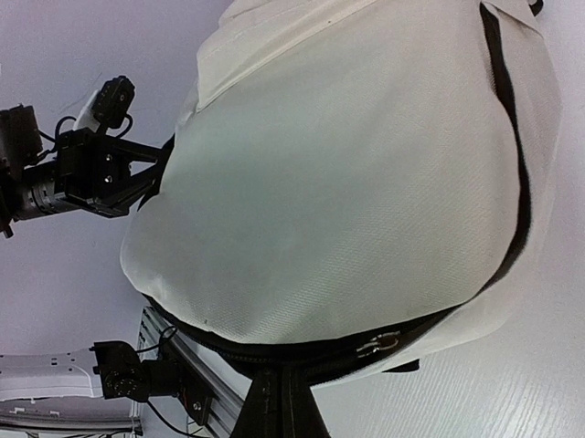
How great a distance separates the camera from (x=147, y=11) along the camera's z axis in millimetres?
515

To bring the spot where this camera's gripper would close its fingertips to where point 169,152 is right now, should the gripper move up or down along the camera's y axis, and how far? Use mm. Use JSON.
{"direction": "up", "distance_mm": 111}

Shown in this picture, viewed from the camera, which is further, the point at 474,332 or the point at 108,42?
the point at 108,42

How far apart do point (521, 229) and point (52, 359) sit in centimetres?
55.3

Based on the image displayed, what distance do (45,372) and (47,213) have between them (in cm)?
23.9

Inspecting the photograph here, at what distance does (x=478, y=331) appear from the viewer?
18.6cm

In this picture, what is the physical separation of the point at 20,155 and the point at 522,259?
43.9 centimetres

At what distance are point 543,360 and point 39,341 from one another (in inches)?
30.31

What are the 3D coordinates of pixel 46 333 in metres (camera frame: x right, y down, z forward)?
(-0.486, 0.231, 0.481)

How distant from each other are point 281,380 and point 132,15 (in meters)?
0.699

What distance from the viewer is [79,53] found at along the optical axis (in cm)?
44.9

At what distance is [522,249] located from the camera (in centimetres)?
16.8

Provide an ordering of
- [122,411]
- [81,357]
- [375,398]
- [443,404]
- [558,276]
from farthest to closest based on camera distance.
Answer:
[122,411] → [81,357] → [375,398] → [443,404] → [558,276]

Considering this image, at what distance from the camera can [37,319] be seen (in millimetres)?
466

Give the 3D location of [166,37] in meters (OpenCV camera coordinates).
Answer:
(-0.252, -0.384, 0.557)

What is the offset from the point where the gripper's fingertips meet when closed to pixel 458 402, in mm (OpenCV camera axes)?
(131, 91, 96)

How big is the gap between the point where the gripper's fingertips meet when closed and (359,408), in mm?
210

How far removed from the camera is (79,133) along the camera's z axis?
0.766 ft

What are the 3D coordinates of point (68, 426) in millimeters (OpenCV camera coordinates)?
(-488, 464, 479)

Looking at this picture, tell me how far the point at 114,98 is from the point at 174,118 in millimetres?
343

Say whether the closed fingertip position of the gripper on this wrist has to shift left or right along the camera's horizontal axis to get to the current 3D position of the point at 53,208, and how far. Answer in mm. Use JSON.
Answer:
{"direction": "left", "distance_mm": 232}

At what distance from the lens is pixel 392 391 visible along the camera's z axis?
0.234 metres

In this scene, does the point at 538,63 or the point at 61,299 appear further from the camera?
the point at 61,299

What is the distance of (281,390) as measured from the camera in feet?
0.251

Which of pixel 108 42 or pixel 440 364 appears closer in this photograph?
pixel 440 364

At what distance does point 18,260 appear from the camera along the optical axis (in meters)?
0.435

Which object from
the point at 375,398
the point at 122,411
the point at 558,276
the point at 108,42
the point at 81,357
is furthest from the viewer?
the point at 122,411
